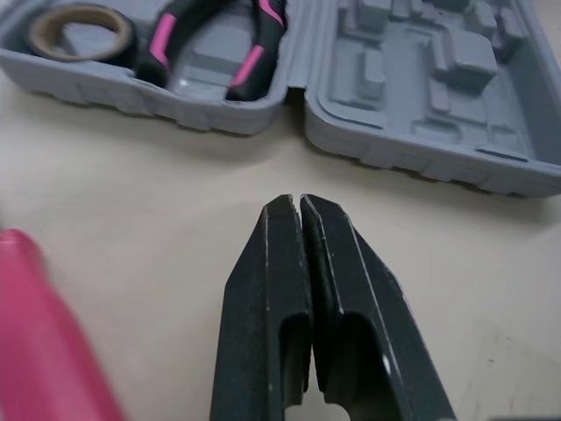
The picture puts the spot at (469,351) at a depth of 10.5 centimetres.
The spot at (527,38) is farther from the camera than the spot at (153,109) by 4.2 centimetres.
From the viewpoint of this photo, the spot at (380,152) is 13.0 centimetres away.
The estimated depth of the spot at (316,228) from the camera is 7.2 centimetres.
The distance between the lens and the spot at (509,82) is 17.3 centimetres.
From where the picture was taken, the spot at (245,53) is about 14.9 centimetres away.
